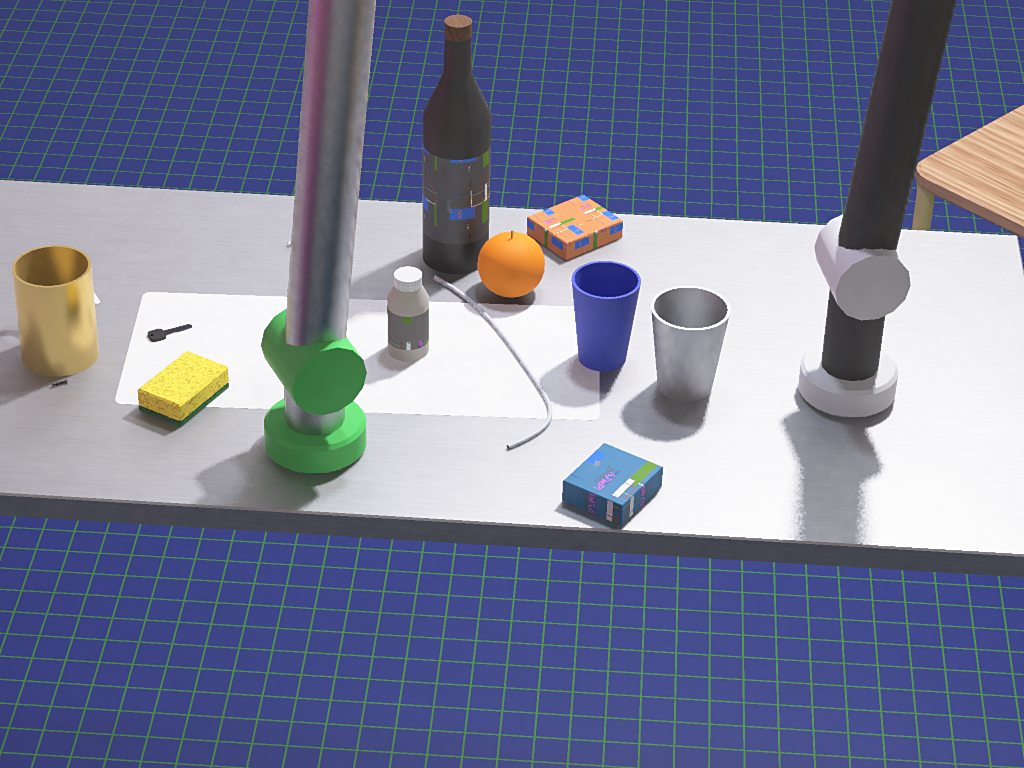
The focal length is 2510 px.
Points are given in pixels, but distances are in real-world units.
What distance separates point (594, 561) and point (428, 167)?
1.116m

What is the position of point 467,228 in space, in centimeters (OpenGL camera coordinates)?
(-5.0, 17.5, -282.0)

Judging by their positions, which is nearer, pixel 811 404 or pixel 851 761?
pixel 811 404

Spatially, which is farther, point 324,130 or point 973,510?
point 973,510

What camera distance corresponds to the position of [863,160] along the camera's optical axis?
8.214 feet

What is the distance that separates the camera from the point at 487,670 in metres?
3.556

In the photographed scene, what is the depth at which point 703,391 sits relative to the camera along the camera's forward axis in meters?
2.658

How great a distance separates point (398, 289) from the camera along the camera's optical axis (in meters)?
2.669

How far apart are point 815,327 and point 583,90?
223.6 centimetres

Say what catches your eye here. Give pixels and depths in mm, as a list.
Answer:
- box (612, 483): 2499 mm
- sponge (183, 388): 2611 mm

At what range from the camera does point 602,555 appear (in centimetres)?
377.2

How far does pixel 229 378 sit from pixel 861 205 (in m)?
0.693

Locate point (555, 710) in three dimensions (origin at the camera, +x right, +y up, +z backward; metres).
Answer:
(0.061, -0.455, -3.492)

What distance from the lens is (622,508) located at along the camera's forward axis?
8.113 ft

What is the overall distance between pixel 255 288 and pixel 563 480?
0.507m

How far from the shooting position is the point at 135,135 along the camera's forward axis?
4.764 m

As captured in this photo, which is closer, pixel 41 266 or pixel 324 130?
pixel 324 130

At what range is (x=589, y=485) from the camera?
8.189 ft
